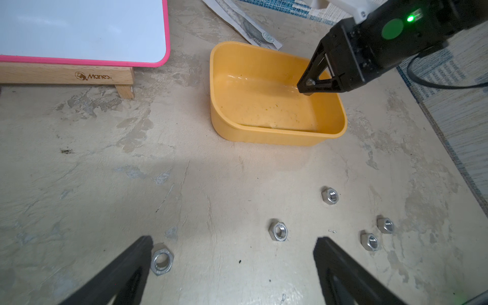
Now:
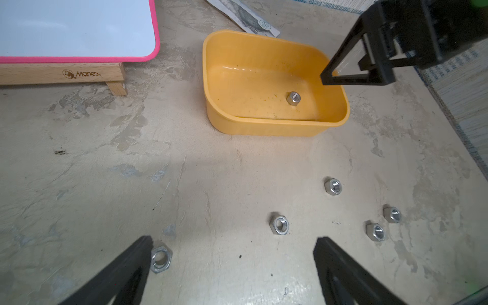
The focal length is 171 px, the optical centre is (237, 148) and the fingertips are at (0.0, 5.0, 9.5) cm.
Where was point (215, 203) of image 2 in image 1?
[216, 208]
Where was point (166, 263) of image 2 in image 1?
[168, 265]
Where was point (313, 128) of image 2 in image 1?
[312, 139]
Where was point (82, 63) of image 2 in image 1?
[94, 66]
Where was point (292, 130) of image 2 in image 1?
[292, 139]
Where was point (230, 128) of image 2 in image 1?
[232, 135]
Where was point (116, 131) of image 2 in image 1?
[122, 133]
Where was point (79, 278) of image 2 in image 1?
[80, 278]
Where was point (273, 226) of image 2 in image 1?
[272, 232]
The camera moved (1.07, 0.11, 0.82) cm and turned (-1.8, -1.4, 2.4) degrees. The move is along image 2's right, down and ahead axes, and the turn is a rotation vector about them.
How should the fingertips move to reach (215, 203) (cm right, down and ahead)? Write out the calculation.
Same point in image 1: (216, 208)
Lens distortion: small
Corrected for the turn = (216, 208) rotated by (1.8, 1.4, -2.4) degrees = (223, 203)
Disparity in x = 223 − 215 = 8 px, too small to triangulate
Depth ≈ 23.9 cm
Right of the camera ≈ -3.1 cm
Down from the camera ≈ 7.2 cm
From the fingertips = (right, down, depth) − fingertips = (-3.1, 7.2, 23.9) − (0.0, 5.0, 9.5) = (-3.1, 2.2, 14.4) cm
Would closing now pinch that exact spot? no
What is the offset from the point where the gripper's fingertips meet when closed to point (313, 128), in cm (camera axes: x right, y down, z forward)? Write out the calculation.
Same point in image 1: (312, 139)
Lens distortion: small
Corrected for the turn = (312, 139) rotated by (1.8, 1.4, -2.4) degrees = (317, 130)
Disparity in x = 317 − 313 = 4 px, too small to triangulate
Depth ≈ 27.7 cm
Right of the camera = (x − centre x) × depth / focal length = (313 − 237) × 27.7 / 171 = 12.3 cm
Down from the camera = (y − centre y) × depth / focal length = (128 − 148) × 27.7 / 171 = -3.2 cm
From the fingertips = (right, down, depth) − fingertips = (12.3, -3.2, 27.7) − (0.0, 5.0, 9.5) = (12.3, -8.2, 18.2) cm
Would closing now pinch that exact spot? no
